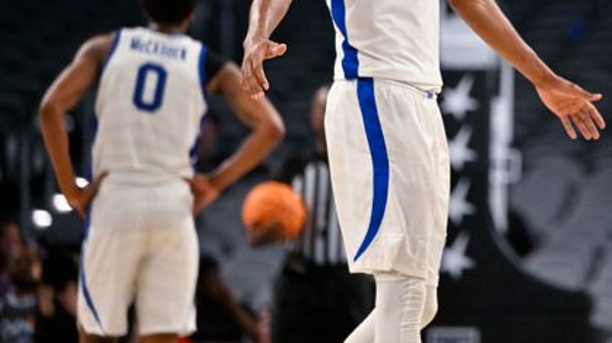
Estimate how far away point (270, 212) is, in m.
16.812
